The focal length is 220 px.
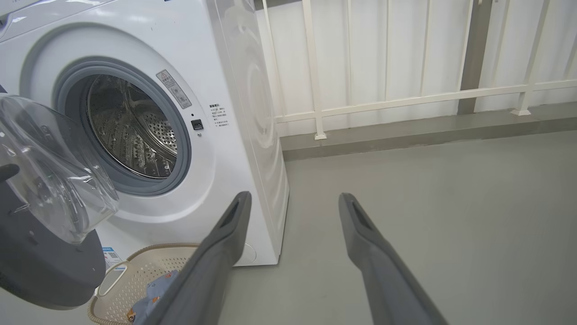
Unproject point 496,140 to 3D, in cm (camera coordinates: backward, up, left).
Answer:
(-105.3, 10.2, -102.1)

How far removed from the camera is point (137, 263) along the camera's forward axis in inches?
23.39

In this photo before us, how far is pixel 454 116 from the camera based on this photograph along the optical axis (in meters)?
1.25

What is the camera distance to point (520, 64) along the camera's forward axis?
1.02 m

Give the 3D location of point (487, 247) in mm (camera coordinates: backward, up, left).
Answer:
(-561, -227, -525)

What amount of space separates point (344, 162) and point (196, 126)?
2.756 ft

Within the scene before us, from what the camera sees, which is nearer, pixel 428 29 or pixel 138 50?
pixel 138 50

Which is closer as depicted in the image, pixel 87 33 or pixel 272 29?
pixel 87 33

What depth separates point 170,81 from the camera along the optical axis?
0.42 metres

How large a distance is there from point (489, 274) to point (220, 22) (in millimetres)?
795

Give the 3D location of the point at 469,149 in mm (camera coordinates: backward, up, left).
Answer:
(-1028, 56, -858)

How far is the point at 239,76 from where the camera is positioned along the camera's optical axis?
469 mm

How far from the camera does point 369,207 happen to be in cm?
79.6

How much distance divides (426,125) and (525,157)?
45.2cm

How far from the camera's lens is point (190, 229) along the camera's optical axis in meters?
0.58

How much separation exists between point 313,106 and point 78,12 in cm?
102.1

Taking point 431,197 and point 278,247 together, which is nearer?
point 278,247

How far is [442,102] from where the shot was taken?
48.96 inches

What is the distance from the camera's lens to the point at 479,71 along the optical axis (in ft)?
3.68

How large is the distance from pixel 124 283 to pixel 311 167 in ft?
2.81

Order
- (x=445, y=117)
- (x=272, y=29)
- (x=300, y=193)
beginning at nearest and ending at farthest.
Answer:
(x=300, y=193) → (x=272, y=29) → (x=445, y=117)

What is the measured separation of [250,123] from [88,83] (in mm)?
373

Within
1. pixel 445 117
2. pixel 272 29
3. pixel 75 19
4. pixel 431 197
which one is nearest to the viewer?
pixel 75 19
